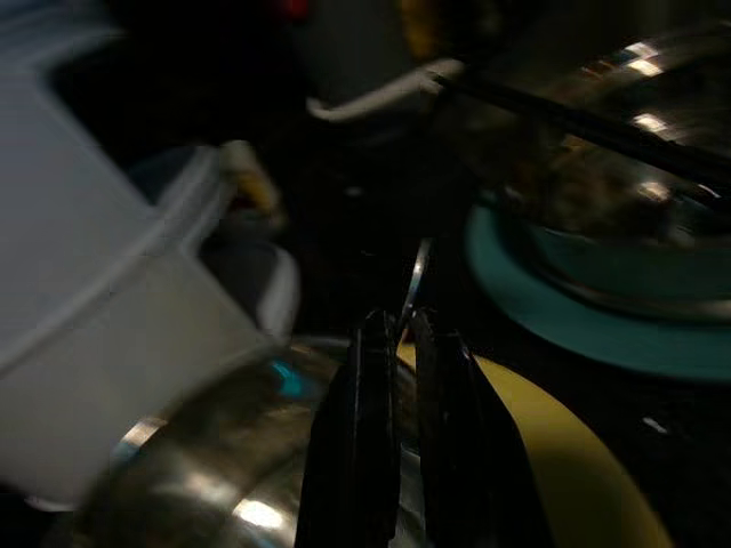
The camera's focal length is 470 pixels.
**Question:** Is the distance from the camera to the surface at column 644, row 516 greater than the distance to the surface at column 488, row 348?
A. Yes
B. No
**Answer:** B

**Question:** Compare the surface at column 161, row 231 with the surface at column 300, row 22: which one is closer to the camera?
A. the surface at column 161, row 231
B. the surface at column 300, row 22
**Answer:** A

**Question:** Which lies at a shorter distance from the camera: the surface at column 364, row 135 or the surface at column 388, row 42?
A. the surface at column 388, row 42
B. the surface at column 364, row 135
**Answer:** A

